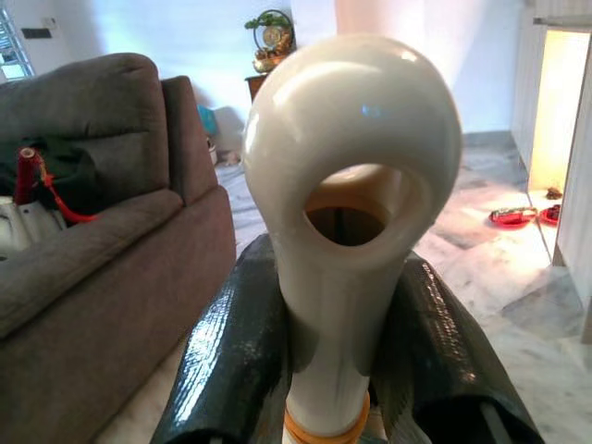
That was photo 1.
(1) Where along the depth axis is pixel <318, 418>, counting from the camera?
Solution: roughly 9.2 centimeters
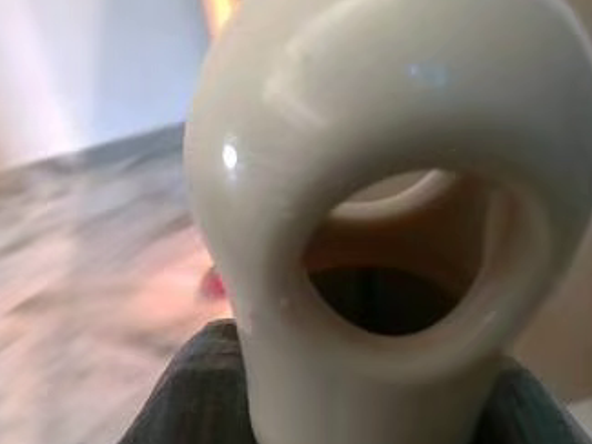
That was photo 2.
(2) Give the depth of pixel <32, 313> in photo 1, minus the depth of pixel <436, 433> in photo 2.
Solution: 74.4 centimeters
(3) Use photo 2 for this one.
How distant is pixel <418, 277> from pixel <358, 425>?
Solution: roughly 1.4 centimeters
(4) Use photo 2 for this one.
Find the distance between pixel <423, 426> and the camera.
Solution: roughly 5.9 centimeters
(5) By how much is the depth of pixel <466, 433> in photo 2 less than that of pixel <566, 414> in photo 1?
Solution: 77.3 centimeters
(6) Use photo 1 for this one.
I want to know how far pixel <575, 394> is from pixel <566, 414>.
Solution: roughly 6.5 centimeters
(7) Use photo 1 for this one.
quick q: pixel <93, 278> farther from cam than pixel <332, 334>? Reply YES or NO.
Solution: YES
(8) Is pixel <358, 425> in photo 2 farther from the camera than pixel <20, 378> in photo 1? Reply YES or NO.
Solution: NO
